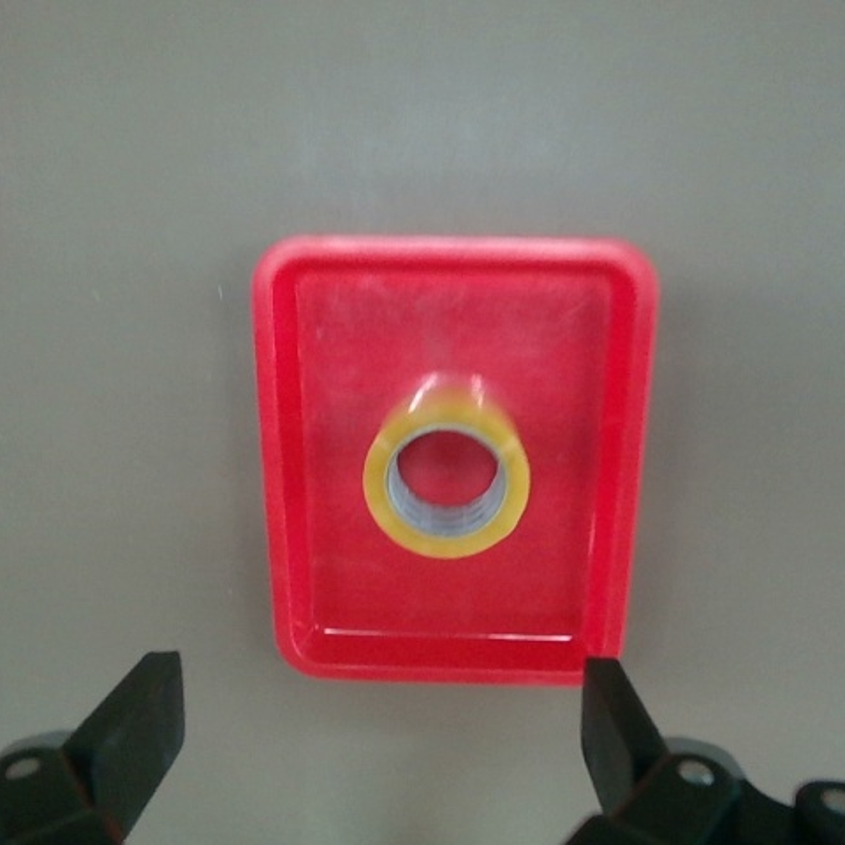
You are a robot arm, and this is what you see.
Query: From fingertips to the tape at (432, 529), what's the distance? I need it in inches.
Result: ~12.5 inches.
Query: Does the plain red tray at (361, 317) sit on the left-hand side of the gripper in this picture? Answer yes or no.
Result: Yes.
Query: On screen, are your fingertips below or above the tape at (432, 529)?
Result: Below.
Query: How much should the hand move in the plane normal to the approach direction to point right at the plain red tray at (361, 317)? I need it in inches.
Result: Left by 1.5 inches; up by 3.9 inches.
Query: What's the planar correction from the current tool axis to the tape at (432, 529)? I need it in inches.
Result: Right by 0.5 inches; down by 2.0 inches.
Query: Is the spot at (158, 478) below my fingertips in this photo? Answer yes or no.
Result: No.
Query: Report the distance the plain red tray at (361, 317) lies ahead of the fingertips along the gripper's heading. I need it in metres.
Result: ~0.329 metres.
